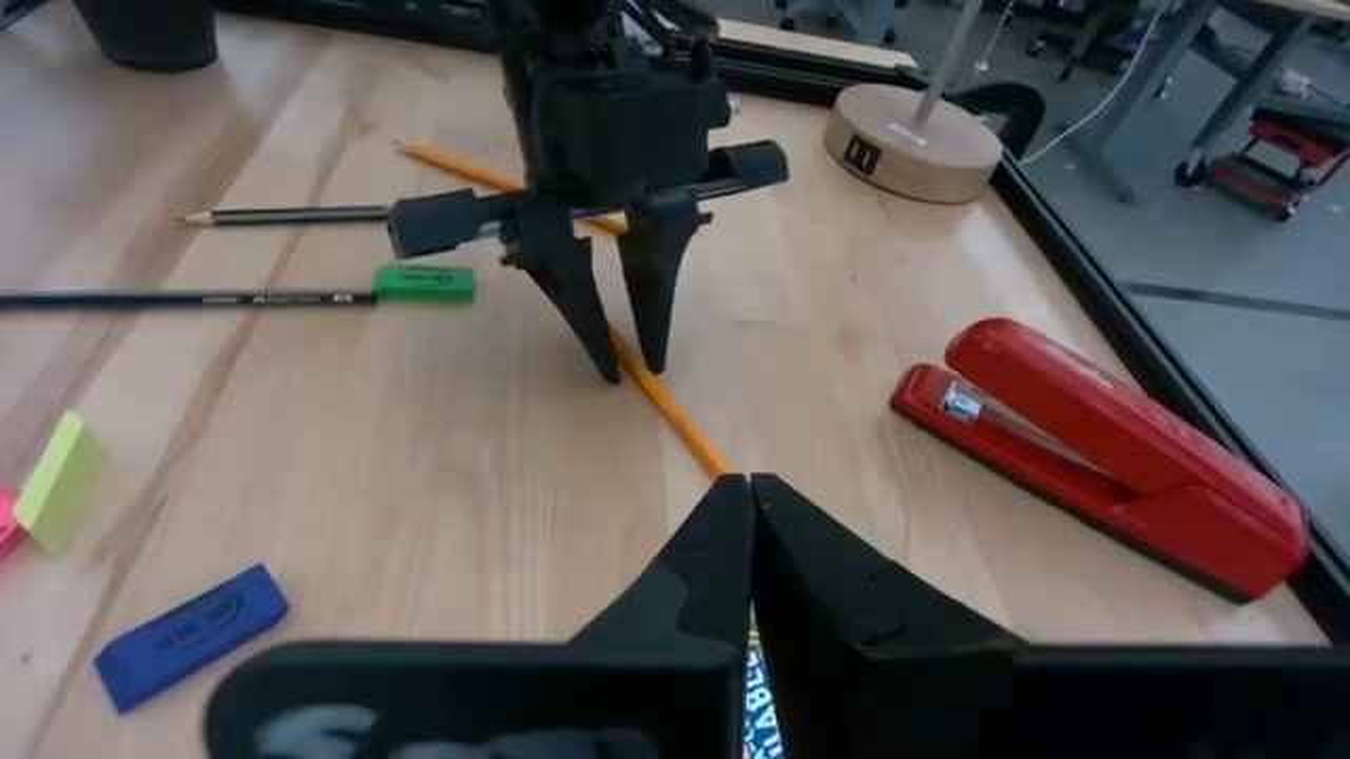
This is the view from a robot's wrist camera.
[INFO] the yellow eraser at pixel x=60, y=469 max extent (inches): 1.7
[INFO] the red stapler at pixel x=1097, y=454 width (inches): 2.5
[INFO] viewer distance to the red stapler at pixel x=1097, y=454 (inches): 12.1
